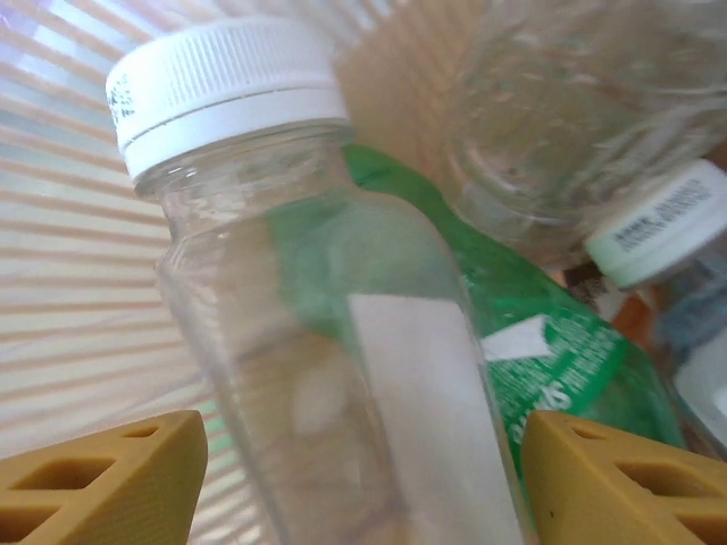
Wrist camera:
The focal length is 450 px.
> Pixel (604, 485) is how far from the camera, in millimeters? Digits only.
64
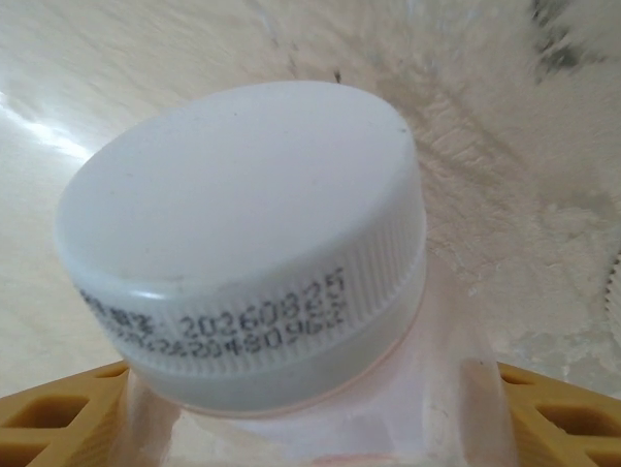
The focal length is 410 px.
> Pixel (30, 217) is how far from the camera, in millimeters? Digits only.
175
